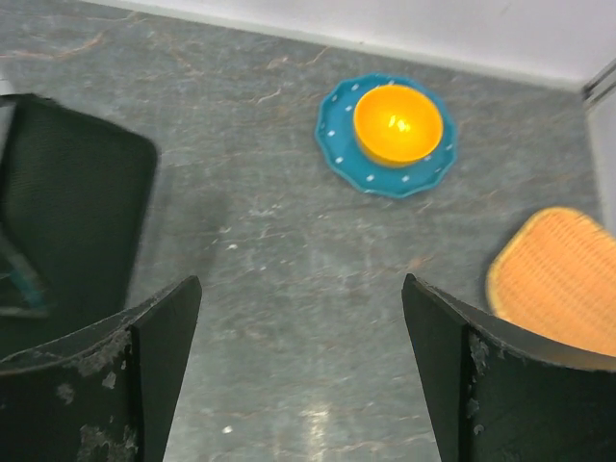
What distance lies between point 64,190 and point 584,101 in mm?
730

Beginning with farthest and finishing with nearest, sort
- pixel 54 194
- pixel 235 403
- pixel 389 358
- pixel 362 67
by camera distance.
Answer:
pixel 362 67 → pixel 389 358 → pixel 235 403 → pixel 54 194

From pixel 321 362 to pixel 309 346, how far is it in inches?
0.90

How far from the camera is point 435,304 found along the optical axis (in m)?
0.12

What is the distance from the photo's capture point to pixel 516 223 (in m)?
0.51

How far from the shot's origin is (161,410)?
0.11 metres

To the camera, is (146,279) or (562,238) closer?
(146,279)

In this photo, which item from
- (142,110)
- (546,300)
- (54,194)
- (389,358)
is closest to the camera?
(54,194)

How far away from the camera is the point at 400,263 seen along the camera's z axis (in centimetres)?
47.7

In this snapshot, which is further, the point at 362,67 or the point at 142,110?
the point at 362,67

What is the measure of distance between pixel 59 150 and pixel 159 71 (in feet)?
1.02

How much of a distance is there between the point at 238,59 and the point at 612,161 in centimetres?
58.3

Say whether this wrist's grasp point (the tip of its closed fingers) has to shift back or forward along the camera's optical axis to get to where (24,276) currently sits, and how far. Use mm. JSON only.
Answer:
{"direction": "forward", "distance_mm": 117}

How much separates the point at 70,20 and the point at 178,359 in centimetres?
64.6

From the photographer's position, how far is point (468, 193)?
1.708ft

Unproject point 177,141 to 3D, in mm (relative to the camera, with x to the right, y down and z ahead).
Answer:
(-174, -123, 507)

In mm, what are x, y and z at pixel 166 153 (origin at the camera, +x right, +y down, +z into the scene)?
(-185, -105, 500)

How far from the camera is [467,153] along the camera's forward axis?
0.54 meters

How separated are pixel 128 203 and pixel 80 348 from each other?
0.26 m

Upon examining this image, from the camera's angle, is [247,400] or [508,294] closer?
[247,400]

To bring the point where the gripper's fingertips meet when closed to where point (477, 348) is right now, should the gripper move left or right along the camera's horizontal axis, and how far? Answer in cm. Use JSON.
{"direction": "right", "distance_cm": 4.2}

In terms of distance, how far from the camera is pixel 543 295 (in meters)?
0.47

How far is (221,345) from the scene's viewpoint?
424 mm

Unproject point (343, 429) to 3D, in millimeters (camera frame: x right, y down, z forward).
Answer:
(40, 214, 406)

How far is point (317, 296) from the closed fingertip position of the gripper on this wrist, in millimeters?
310

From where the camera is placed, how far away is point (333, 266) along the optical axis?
18.41 inches

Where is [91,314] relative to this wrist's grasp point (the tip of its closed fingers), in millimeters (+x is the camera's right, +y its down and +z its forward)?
(-168, 44, 147)
